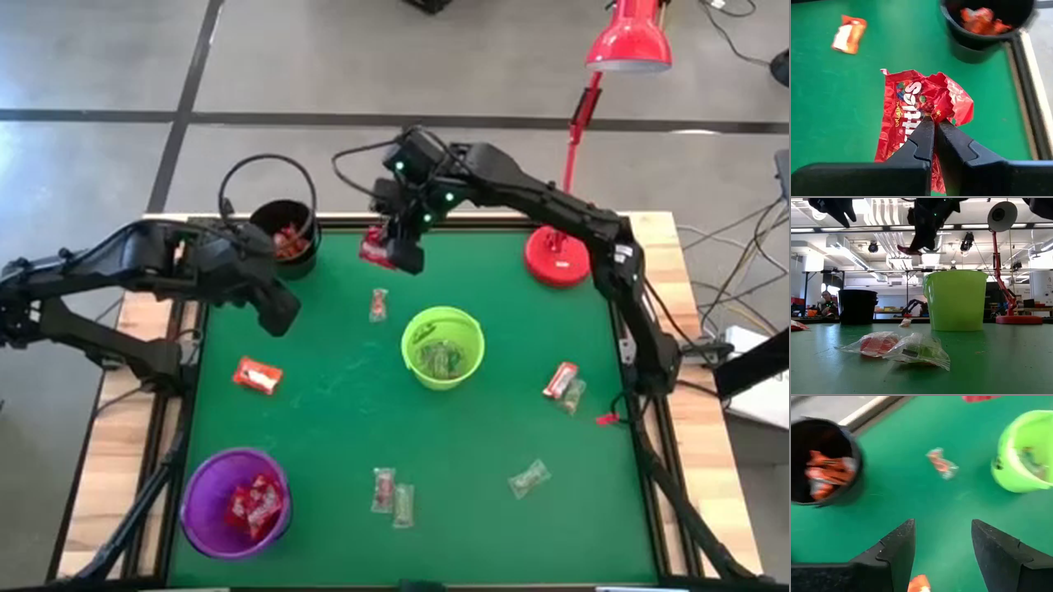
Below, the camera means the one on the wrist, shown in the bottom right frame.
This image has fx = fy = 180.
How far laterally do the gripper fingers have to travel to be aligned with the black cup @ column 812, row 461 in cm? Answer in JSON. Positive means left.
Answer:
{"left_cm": 24.5}
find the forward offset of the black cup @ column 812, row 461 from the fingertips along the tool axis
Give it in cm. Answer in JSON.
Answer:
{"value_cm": 25.8}
